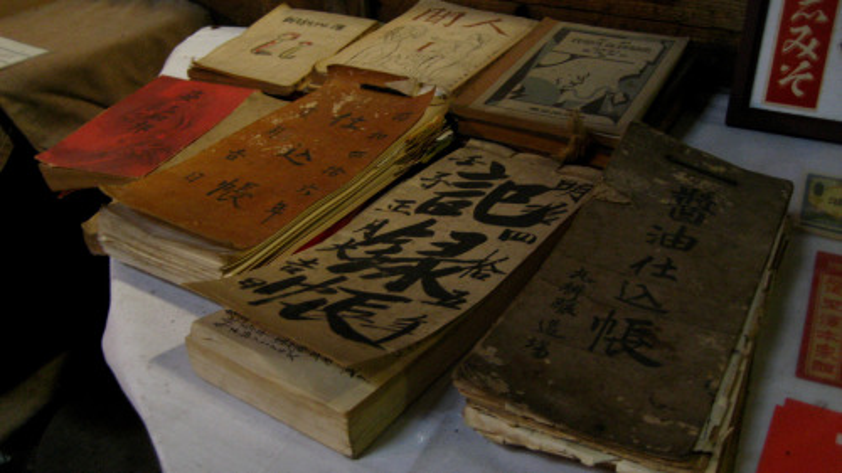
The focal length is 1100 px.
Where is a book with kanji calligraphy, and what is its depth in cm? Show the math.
Pixel: (386, 293)
Edges: (234, 394), (591, 169)
Size in pixels = √((591 − 234)² + (394 − 169)²) = 422 px
True size ≈ 22.4 cm
Distance from the camera = focal length × true size / size in pixels = 1100 × 22.4 / 422 = 58.4 cm
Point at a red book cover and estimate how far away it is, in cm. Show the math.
Pixel: (145, 127)
Edges: (42, 162), (253, 90)
Size in pixels = √((253 − 42)² + (162 − 90)²) = 223 px
True size ≈ 15.7 cm
Distance from the camera = focal length × true size / size in pixels = 1100 × 15.7 / 223 = 77.4 cm
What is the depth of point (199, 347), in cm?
57.8
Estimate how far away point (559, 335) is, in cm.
54.7
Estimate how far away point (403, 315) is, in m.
0.56
